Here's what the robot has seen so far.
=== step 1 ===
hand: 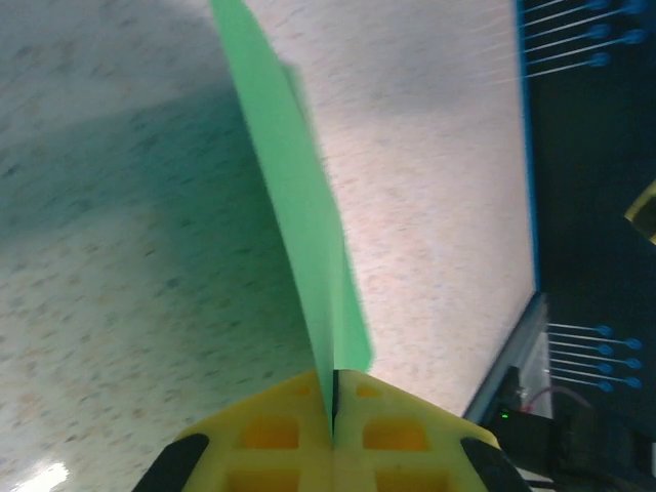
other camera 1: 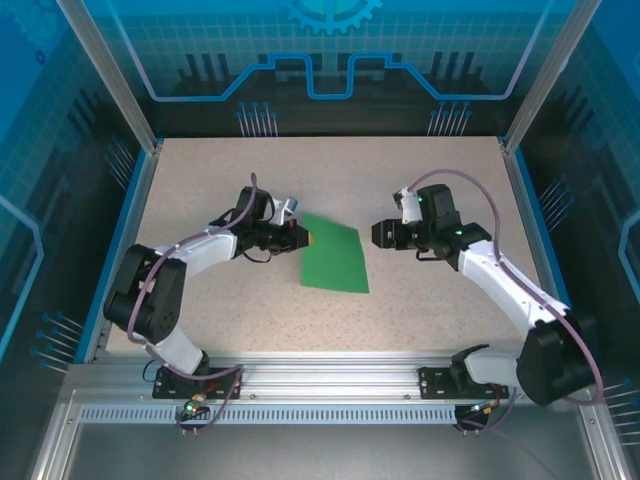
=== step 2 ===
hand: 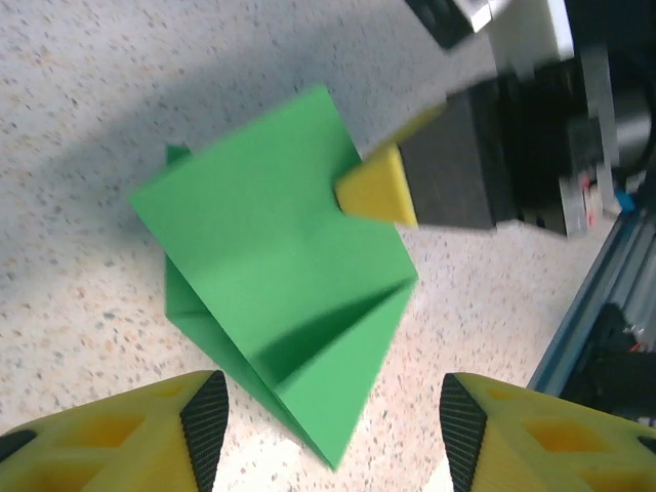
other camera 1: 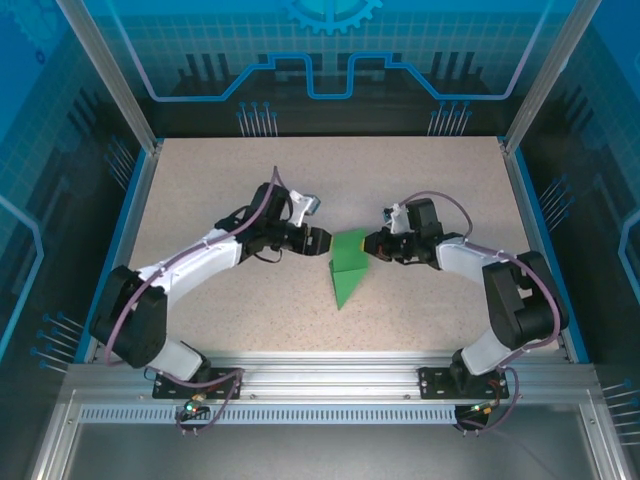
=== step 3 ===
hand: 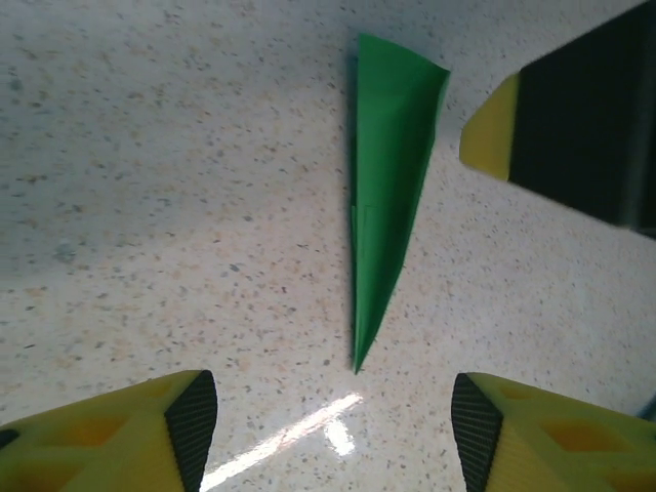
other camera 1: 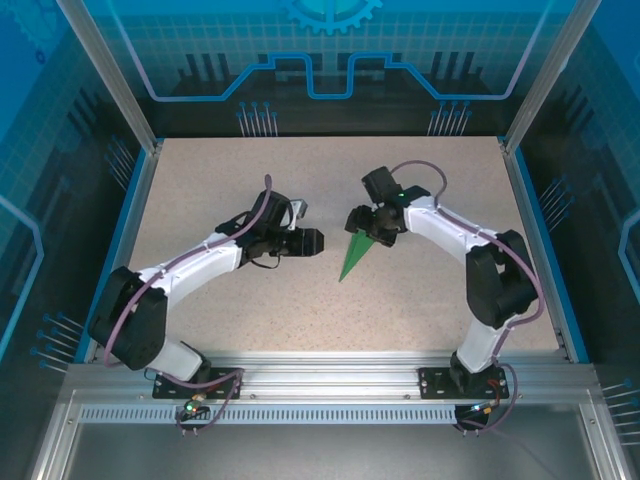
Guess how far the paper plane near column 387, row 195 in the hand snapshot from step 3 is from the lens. Somewhere near 25.0 centimetres.
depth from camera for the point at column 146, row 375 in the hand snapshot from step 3 Close to 17.8 centimetres.
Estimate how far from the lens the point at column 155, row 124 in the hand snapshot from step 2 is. Roughly 23.0 centimetres.
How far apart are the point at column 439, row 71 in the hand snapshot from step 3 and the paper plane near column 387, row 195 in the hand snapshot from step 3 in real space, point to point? Straight line: 9.6 centimetres.
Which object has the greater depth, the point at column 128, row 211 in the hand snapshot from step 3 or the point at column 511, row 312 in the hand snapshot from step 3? The point at column 511, row 312 in the hand snapshot from step 3 is deeper.
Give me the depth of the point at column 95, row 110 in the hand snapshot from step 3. The depth is 17.5 centimetres.
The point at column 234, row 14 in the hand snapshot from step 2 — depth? Roughly 27.5 centimetres.
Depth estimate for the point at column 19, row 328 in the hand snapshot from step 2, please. 17.8 centimetres or so.
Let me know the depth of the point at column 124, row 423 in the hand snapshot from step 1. Somewhere near 15.2 centimetres.
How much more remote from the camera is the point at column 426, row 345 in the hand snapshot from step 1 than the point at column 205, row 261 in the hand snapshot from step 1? Looks like 17.1 centimetres.
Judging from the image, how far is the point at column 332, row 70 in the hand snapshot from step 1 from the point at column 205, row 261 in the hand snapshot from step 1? ~14.5 centimetres
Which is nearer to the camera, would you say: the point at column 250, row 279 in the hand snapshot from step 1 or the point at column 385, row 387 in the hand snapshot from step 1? The closer one is the point at column 385, row 387 in the hand snapshot from step 1.
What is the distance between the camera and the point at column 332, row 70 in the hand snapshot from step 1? Depth: 24.5 centimetres.
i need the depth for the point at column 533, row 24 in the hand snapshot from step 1 It's about 59.5 centimetres away.
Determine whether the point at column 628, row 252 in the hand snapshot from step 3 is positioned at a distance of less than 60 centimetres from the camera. Yes.
